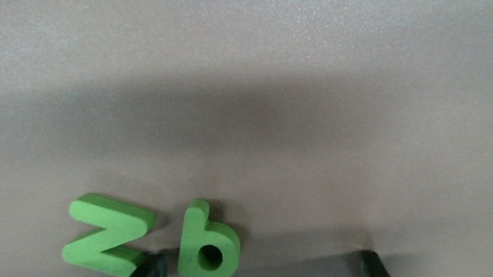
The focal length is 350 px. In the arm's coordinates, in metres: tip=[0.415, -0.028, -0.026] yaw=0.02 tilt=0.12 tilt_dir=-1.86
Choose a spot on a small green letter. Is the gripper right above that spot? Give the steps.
Small green letter: pixel (210, 245)
Going straight down, the gripper lands at: (263, 260)
Gap right in the picture ~ -0.021 m
Gap up in the picture ~ 0.016 m
Picture right, in the arm's axes = (cos(yaw), sin(yaw)) = (cos(0.02), sin(0.02)) = (1.000, 0.020)
Picture up, in the arm's axes = (-sin(yaw), cos(yaw)) = (-0.020, 1.000)
Move = gap right * picture right + gap up * picture up = -0.021 * (1.000, 0.020) + 0.016 * (-0.020, 1.000) = (-0.021, 0.016) m
Goal = tip + move = (0.415, -0.028) + (-0.021, 0.016) = (0.394, -0.012) m
Length of the move = sqrt((-0.021)**2 + 0.016**2) = 0.026 m
Lined up (within 0.02 m)? 0.026 >= 0.02, so no
